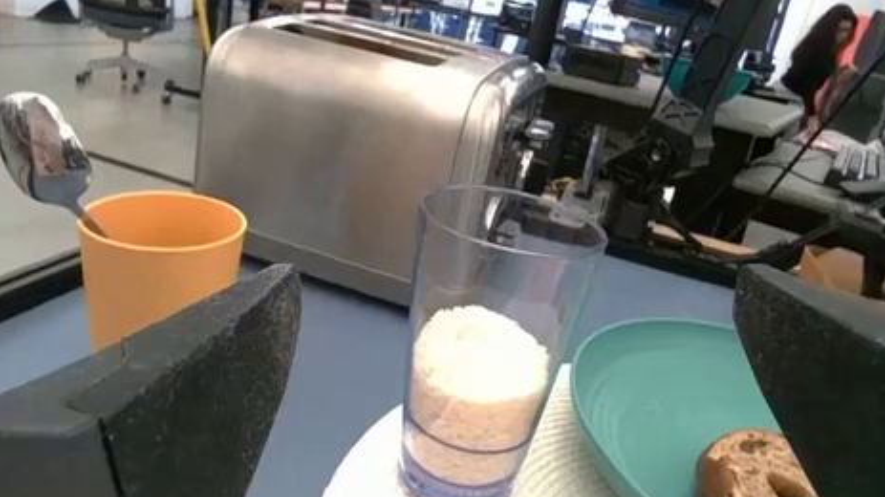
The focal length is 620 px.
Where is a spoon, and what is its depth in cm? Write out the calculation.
Location: (43, 150)
Endpoints: (5, 95), (88, 227)
Size in pixels = sqrt((88 - 5)^2 + (227 - 95)^2) = 156 px
Physical size: about 6.9 cm
Depth = focal length * physical size / size in pixels = 620 * 6.9 / 156 = 27.4 cm
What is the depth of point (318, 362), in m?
0.405
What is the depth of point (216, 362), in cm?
7.6
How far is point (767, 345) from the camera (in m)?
0.097
